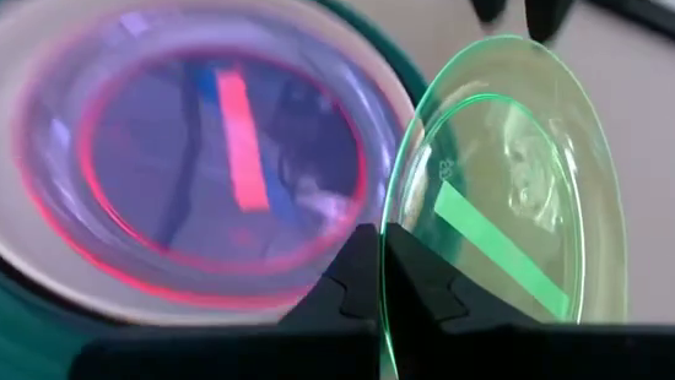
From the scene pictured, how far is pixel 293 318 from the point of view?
0.060m

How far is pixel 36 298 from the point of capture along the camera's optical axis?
0.123 meters

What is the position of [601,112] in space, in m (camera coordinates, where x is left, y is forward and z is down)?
(-0.216, 0.323, -0.064)

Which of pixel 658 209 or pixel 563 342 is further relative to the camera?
pixel 658 209

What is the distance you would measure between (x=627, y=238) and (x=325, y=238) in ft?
0.701

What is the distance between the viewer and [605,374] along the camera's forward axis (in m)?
0.036

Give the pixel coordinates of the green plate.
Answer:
(511,195)

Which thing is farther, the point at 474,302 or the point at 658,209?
the point at 658,209

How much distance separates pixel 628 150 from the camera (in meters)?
0.307

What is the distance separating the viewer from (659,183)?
29.7 centimetres

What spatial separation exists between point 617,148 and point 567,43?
0.120 meters

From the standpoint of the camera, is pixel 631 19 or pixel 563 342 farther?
pixel 631 19

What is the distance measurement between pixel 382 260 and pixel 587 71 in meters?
0.355

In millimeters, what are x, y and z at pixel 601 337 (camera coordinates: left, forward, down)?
(-24, 36, 13)

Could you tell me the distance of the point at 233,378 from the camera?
3.6cm

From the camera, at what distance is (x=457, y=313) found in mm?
62

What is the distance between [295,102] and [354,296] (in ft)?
0.444

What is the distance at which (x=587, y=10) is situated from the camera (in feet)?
1.352
